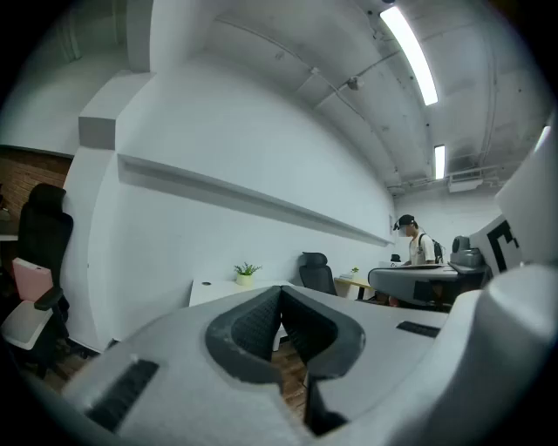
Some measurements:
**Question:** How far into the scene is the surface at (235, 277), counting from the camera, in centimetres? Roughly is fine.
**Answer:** about 100 cm

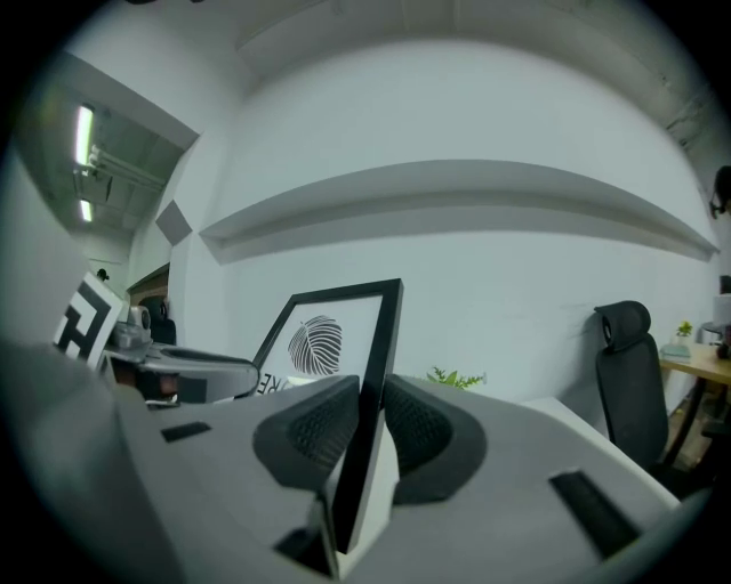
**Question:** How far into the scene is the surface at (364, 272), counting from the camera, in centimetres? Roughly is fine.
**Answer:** about 59 cm

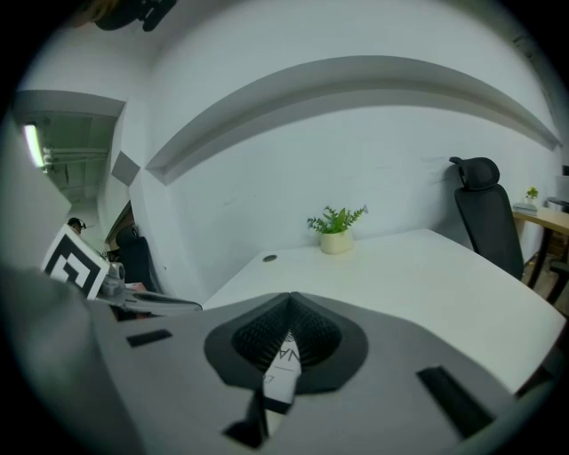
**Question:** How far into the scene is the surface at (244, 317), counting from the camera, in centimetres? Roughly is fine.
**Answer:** about 7 cm

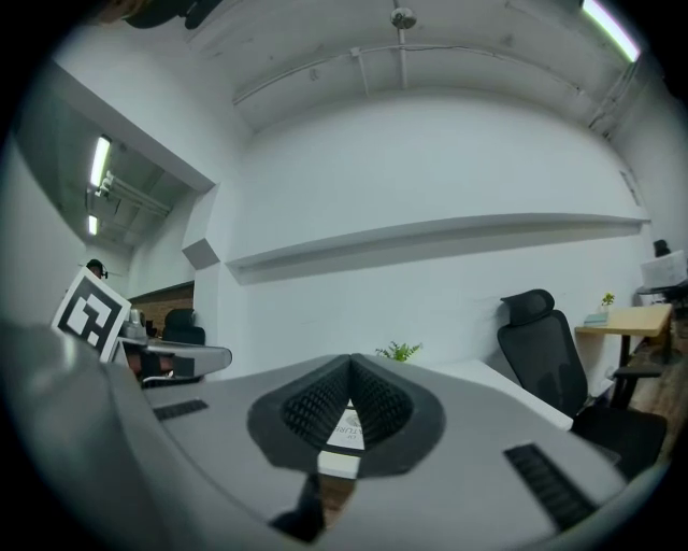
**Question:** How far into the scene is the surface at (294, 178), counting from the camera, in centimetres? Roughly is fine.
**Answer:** about 105 cm

